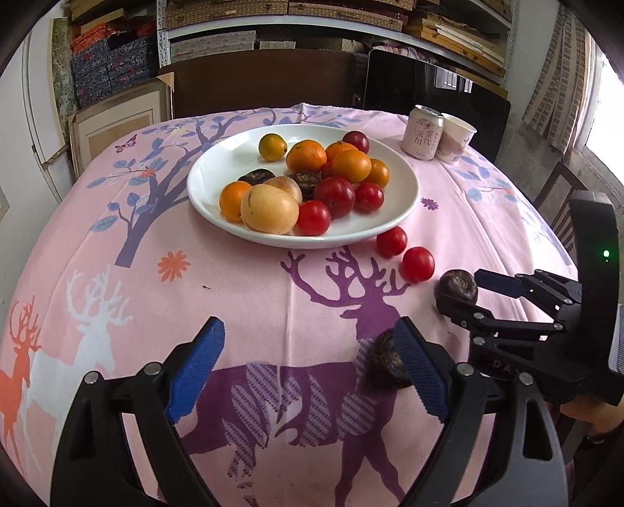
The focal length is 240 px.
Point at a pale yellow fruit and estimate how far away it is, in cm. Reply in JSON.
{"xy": [269, 210], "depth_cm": 15.9}
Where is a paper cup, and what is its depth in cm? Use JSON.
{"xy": [458, 132], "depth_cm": 31.3}
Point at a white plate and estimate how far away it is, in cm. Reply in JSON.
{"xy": [230, 159], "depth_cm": 28.1}
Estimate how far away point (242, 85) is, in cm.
81.9
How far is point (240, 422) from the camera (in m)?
0.120
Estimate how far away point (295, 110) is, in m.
0.443
